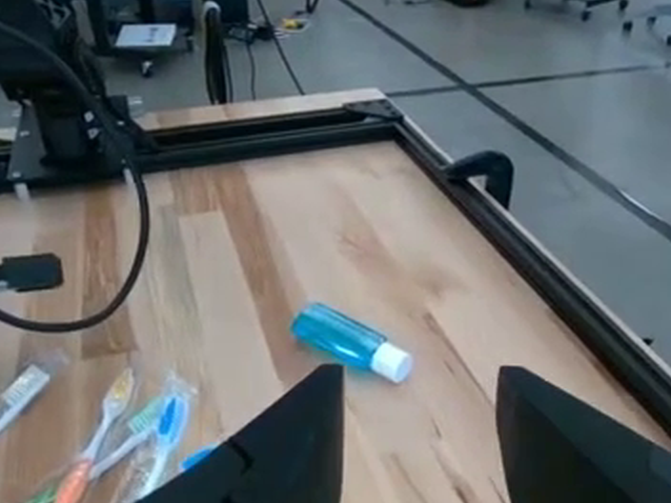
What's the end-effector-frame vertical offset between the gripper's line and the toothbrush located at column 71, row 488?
17.8cm down
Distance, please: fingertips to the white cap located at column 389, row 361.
31.9cm
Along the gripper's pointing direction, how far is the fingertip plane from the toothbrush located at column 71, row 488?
19.4cm
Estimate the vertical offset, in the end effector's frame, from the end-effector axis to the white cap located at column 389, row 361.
14.3cm down
